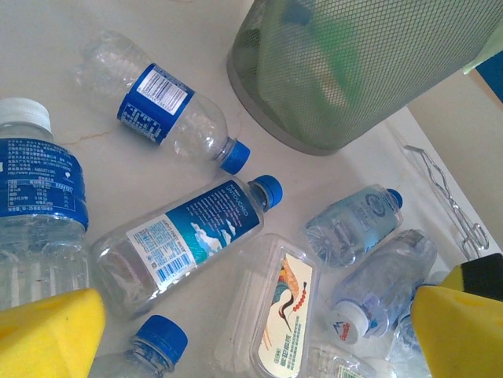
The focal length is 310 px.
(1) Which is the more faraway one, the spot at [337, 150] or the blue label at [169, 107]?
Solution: spot at [337, 150]
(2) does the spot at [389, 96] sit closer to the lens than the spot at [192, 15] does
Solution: yes
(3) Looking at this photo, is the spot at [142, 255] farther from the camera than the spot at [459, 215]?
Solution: no
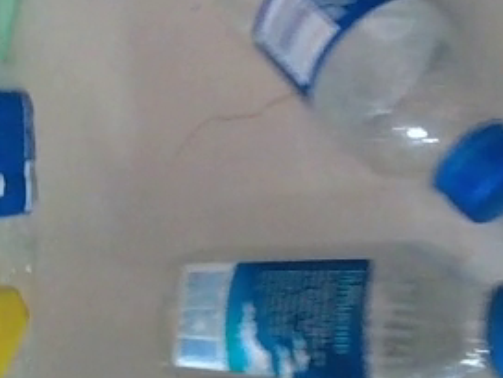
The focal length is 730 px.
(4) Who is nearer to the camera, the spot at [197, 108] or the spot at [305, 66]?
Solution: spot at [305, 66]
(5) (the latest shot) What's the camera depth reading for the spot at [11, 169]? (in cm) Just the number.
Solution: 25.4
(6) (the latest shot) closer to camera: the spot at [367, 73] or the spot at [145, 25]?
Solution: spot at [367, 73]
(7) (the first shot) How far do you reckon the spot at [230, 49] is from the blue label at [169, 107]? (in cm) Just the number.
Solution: 21.1
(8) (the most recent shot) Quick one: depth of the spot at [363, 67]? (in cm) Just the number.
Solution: 25.2
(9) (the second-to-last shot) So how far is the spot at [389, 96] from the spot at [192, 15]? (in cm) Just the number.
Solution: 28.0
